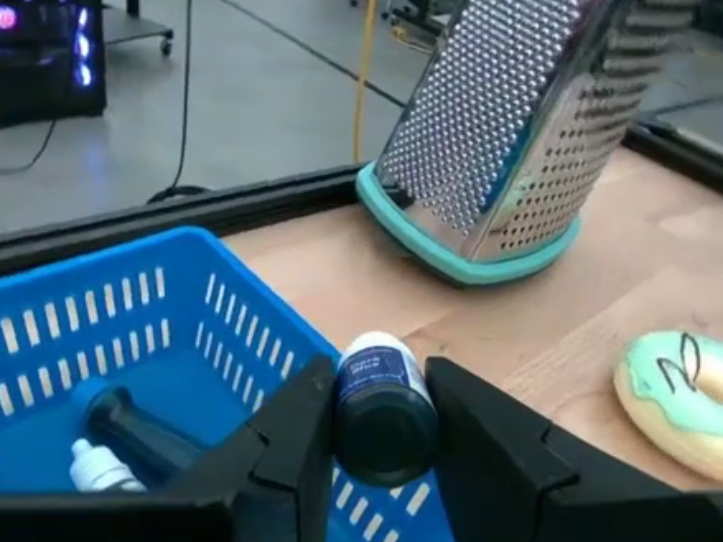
The photo places pixel (x=323, y=9) at a depth of 451.1cm.
The distance separating pixel (x=506, y=457) and pixel (x=359, y=195) is roughly 28.3cm.
Relative to the camera, pixel (x=359, y=195) sits at a depth of 34.2cm.
Looking through the camera, pixel (x=506, y=457) is about 6.8cm away.
The photo places pixel (x=560, y=396) at a depth of 27.4cm.
